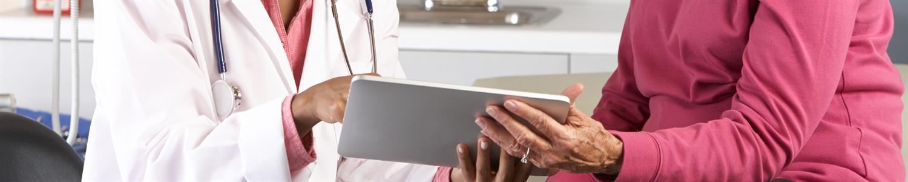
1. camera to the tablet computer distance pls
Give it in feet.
4.8
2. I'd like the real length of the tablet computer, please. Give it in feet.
0.8
